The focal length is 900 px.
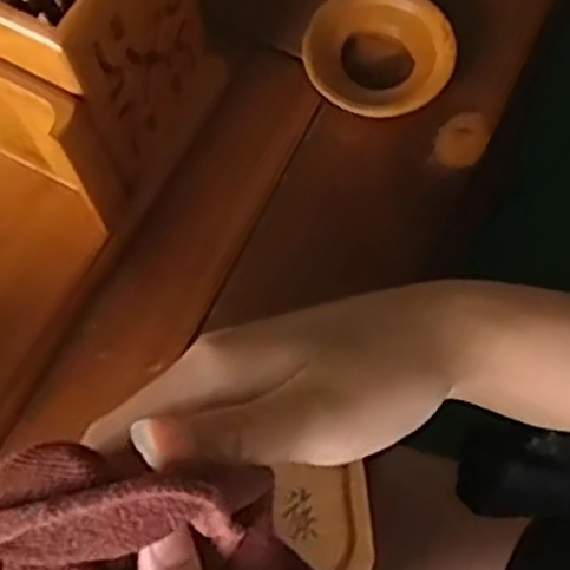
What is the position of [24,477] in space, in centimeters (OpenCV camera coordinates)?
(-6.5, 4.8, 23.3)

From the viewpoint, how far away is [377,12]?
1.186 feet

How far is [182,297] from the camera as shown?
34.5 cm

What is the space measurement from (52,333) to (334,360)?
0.394 feet

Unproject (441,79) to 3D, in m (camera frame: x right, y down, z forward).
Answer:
(0.062, -0.081, 0.350)

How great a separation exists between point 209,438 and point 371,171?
16.3 centimetres

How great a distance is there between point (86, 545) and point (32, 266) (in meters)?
0.13

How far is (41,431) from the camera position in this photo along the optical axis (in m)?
0.32

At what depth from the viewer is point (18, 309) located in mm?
329

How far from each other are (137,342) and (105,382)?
0.76 inches

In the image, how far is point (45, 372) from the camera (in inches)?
12.83

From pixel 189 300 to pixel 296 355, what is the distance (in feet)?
0.32

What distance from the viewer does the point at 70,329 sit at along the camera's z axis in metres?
0.33

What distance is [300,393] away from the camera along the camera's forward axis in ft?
0.83

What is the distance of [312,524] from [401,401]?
2.15 inches

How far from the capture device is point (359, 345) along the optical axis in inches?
10.42

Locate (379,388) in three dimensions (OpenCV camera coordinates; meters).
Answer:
(0.028, 0.030, 0.262)

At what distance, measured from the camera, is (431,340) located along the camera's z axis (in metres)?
0.27

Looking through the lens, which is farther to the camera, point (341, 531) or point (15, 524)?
point (341, 531)
